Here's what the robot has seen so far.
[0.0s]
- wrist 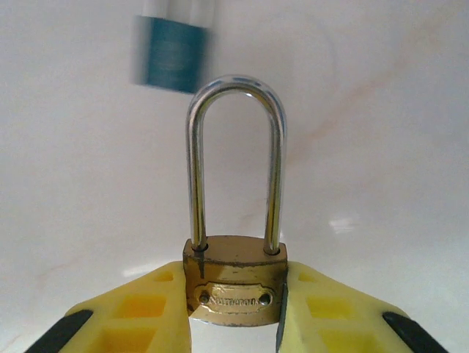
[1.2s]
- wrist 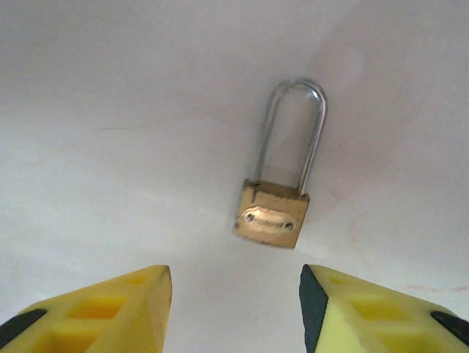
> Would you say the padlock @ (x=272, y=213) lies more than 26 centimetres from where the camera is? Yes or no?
no
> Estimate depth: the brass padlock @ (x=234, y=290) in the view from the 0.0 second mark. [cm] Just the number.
7.9
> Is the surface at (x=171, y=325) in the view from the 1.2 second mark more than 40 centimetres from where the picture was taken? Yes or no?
no
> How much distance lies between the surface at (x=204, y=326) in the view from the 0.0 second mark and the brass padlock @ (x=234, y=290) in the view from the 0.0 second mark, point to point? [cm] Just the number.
10.2
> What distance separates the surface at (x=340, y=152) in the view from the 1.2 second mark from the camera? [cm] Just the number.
12.5
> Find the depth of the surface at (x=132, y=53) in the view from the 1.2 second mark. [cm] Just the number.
12.4
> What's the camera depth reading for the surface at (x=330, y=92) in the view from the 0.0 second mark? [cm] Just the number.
11.5
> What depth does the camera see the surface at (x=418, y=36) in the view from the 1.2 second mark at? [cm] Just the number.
10.7
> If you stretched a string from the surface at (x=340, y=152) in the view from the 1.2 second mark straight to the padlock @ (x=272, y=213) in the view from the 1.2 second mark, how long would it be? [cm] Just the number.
3.9
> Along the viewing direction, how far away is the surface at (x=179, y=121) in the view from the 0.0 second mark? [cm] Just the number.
12.4
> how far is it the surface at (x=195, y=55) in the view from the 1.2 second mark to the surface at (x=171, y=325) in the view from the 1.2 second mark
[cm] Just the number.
15.2
